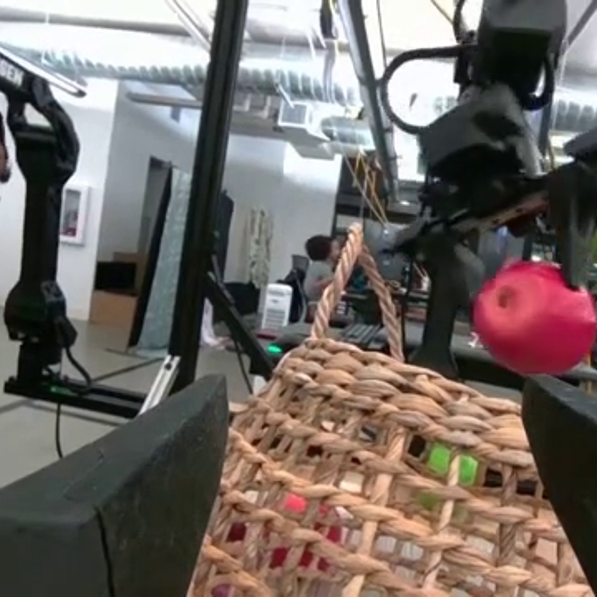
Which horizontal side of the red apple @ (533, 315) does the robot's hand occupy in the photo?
left
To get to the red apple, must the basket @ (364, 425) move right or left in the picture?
right
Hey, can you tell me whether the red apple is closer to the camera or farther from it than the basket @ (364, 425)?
farther
